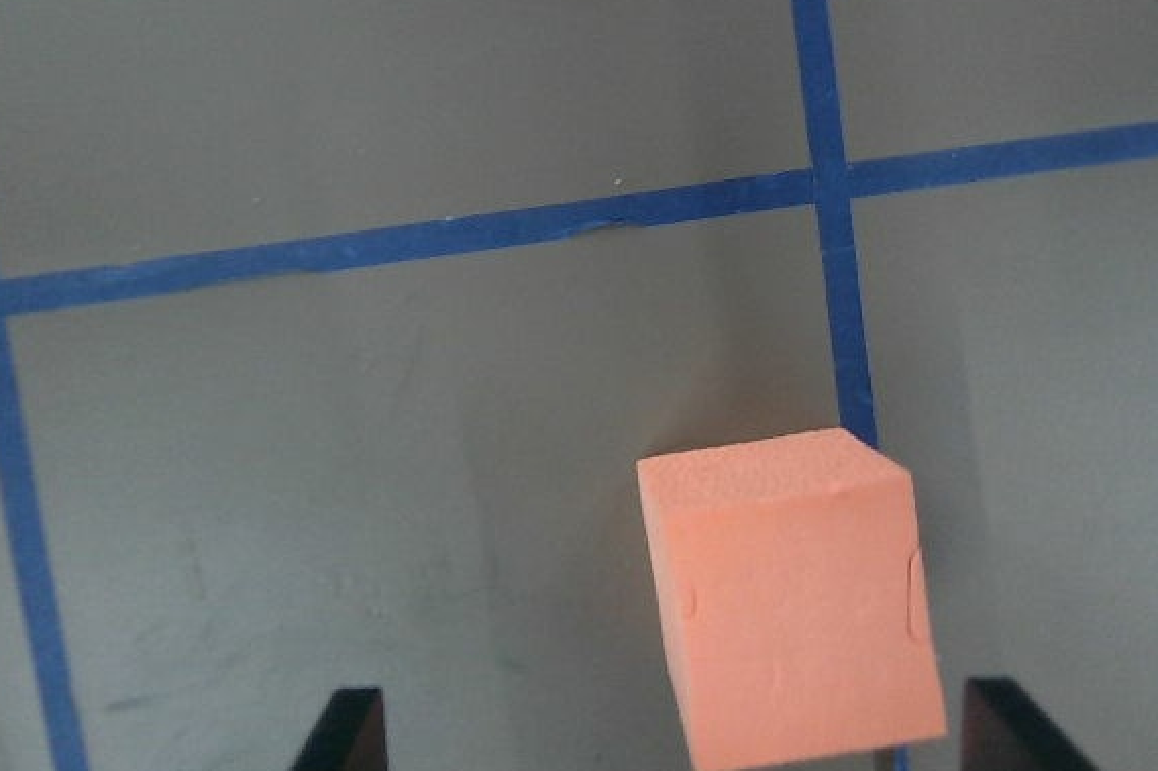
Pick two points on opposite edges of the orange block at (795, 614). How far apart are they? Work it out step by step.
Actual span ≈ 8.0 cm
Opposite edges: (768, 438), (817, 755)
Apparent span = √((817 − 768)² + (755 − 438)²) = 321 px
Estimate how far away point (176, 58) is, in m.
0.251
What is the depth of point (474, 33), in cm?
25.3
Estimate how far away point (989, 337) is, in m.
0.266
